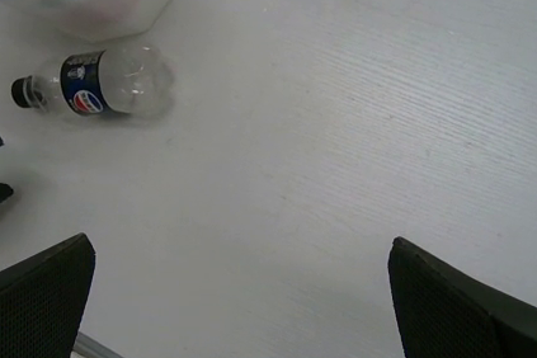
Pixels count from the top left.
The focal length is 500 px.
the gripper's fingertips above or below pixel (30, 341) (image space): above
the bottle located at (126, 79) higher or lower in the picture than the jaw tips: higher
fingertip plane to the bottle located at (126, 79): 30.4 cm
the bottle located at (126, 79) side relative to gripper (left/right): left
